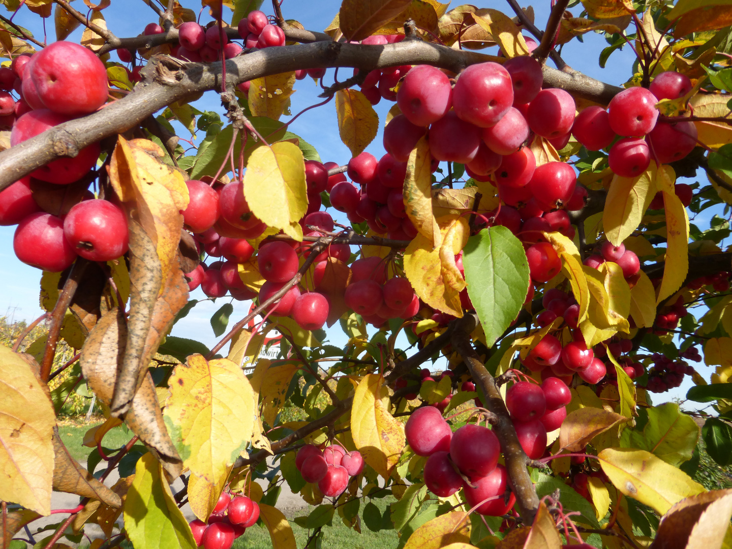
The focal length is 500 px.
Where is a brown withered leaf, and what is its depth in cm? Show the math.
Pixel: (143, 401)
Endpoints: (94, 326), (176, 476)
Span in pixels = √((176 - 94)² + (476 - 326)²) = 171 px
True span ≈ 5.4 cm
Depth = focal length × true span / span in pixels = 500 × 5.4 / 171 = 15.8 cm
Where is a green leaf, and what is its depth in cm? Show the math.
Pixel: (496, 278)
Endpoints: (492, 345), (493, 227)
Span in pixels = √((493 - 492)² + (345 - 227)²) = 118 px
True span ≈ 5.3 cm
Depth = focal length × true span / span in pixels = 500 × 5.3 / 118 = 22.5 cm
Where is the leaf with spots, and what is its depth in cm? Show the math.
Pixel: (209, 414)
Endpoints: (205, 359), (211, 482)
Span in pixels = √((211 - 205)² + (482 - 359)²) = 123 px
True span ≈ 5.1 cm
Depth = focal length × true span / span in pixels = 500 × 5.1 / 123 = 20.7 cm
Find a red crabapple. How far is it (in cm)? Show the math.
Pixel: (482, 94)
Endpoints: (467, 121), (499, 64)
Span in pixels = √((499 - 467)² + (121 - 64)²) = 65 px
True span ≈ 2.7 cm
Depth = focal length × true span / span in pixels = 500 × 2.7 / 65 = 20.8 cm
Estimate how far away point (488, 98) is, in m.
0.202
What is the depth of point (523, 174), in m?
0.248
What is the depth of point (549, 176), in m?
0.246
